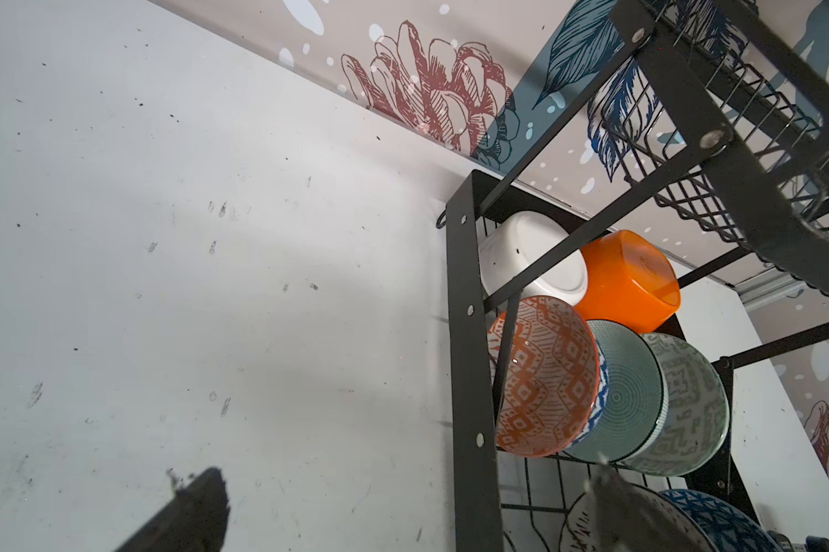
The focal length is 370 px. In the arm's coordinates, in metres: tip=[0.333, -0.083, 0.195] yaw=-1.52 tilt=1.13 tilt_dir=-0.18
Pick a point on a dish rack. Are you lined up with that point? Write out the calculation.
Dish rack: at (746, 165)
Where the gripper would land if lowered vertically: (268, 527)
Error right in the picture ~ 0.131 m
Error up in the picture ~ 0.112 m
Picture right, in the arm's axes = (cos(yaw), sin(yaw)) = (cos(-1.52), sin(-1.52)) = (0.051, -0.999)
Picture up, in the arm's axes = (-sin(yaw), cos(yaw)) = (0.999, 0.051)
Move = error right * picture right + error up * picture up = 0.131 * (0.051, -0.999) + 0.112 * (0.999, 0.051) = (0.119, -0.125) m
Target = tip + move = (0.333, -0.083) + (0.119, -0.125) = (0.452, -0.208) m
Length of the move = sqrt(0.119**2 + (-0.125)**2) = 0.173 m
Lined up (within 0.02 m)? 0.173 >= 0.02, so no
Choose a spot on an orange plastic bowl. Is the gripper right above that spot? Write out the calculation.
Orange plastic bowl: at (635, 295)
Where the gripper would land if lowered vertically: (268, 527)
Error right in the picture ~ 0.298 m
Error up in the picture ~ 0.180 m
Picture right, in the arm's axes = (cos(yaw), sin(yaw)) = (cos(-1.52), sin(-1.52)) = (0.051, -0.999)
Picture up, in the arm's axes = (-sin(yaw), cos(yaw)) = (0.999, 0.051)
Move = error right * picture right + error up * picture up = 0.298 * (0.051, -0.999) + 0.180 * (0.999, 0.051) = (0.195, -0.289) m
Target = tip + move = (0.333, -0.083) + (0.195, -0.289) = (0.528, -0.372) m
Length of the move = sqrt(0.195**2 + (-0.289)**2) = 0.349 m
Lined up (within 0.02 m)? 0.349 >= 0.02, so no
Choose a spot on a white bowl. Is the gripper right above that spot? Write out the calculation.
White bowl: at (527, 234)
Where the gripper would land if lowered vertically: (268, 527)
Error right in the picture ~ 0.186 m
Error up in the picture ~ 0.223 m
Picture right, in the arm's axes = (cos(yaw), sin(yaw)) = (cos(-1.52), sin(-1.52)) = (0.051, -0.999)
Picture up, in the arm's axes = (-sin(yaw), cos(yaw)) = (0.999, 0.051)
Move = error right * picture right + error up * picture up = 0.186 * (0.051, -0.999) + 0.223 * (0.999, 0.051) = (0.232, -0.174) m
Target = tip + move = (0.333, -0.083) + (0.232, -0.174) = (0.565, -0.257) m
Length of the move = sqrt(0.232**2 + (-0.174)**2) = 0.290 m
Lined up (within 0.02 m)? 0.290 >= 0.02, so no
